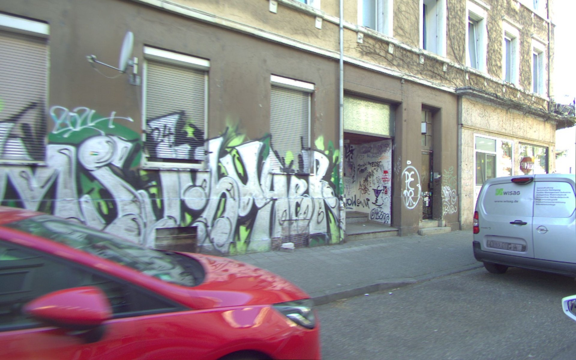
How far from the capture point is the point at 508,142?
11651 millimetres

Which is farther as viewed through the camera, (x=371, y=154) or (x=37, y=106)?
(x=371, y=154)

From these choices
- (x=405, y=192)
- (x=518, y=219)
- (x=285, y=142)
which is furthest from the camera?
(x=405, y=192)

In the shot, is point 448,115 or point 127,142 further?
point 448,115

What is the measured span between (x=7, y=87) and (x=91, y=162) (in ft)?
4.85

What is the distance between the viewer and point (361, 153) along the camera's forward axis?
32.2 ft

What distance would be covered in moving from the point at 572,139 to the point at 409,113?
39813 mm

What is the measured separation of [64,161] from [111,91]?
1.29 m

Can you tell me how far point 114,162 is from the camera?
4.89m

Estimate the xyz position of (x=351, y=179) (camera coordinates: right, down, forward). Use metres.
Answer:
(2.08, -0.08, 10.09)

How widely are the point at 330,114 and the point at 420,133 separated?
531 centimetres

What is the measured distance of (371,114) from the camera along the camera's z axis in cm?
833

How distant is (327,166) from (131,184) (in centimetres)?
414

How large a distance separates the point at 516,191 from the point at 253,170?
4721 mm

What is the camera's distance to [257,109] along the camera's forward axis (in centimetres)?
623

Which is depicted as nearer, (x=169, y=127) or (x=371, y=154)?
(x=169, y=127)

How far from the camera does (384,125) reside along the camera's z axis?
8719 millimetres

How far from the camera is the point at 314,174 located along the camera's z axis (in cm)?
692

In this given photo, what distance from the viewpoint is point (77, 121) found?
15.2 feet

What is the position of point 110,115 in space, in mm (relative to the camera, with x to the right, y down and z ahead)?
(-2955, -1055, 4864)

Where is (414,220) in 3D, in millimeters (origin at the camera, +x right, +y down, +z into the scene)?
(3707, 1102, 8800)

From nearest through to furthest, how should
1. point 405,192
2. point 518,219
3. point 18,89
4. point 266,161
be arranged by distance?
point 18,89
point 518,219
point 266,161
point 405,192

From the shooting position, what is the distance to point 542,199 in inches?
184
